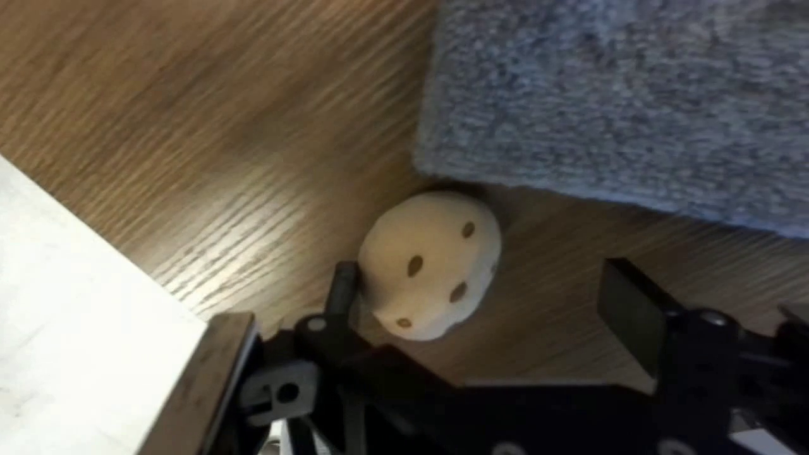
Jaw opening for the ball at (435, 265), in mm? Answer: Close to 44 millimeters.
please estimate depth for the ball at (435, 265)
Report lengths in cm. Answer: It's about 14.3 centimeters away.
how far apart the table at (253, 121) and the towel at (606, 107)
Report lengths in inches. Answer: They're about 4.3 inches apart.
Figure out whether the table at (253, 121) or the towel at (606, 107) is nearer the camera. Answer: The towel sits closer.
